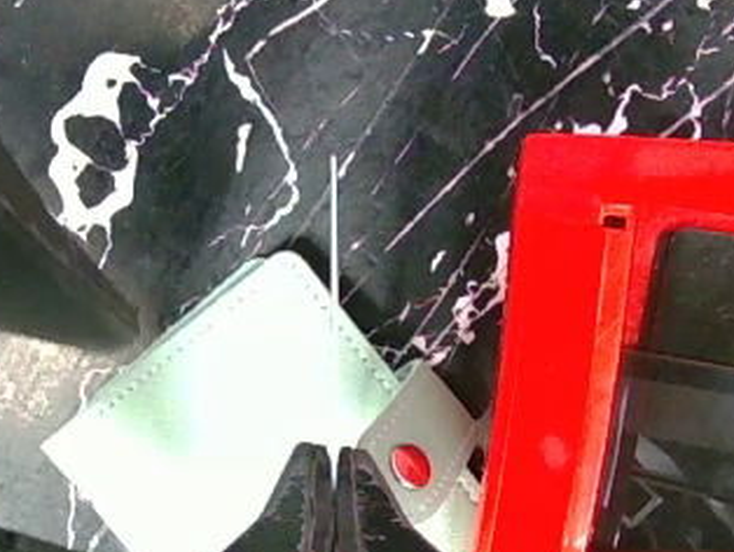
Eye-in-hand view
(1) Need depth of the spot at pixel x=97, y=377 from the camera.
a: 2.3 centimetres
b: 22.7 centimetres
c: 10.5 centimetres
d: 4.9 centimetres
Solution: b
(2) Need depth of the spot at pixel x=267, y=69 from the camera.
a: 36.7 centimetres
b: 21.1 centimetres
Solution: b
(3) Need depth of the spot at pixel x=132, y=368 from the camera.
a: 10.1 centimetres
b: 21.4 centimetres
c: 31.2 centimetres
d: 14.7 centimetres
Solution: b
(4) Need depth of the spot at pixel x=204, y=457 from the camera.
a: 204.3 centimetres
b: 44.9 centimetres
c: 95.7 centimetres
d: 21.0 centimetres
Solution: d
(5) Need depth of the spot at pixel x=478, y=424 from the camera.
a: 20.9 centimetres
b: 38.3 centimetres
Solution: a
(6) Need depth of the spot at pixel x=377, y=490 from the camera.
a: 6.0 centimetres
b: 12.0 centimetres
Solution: b
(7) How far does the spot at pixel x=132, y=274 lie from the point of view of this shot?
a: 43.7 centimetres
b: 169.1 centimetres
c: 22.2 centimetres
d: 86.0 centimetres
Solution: c
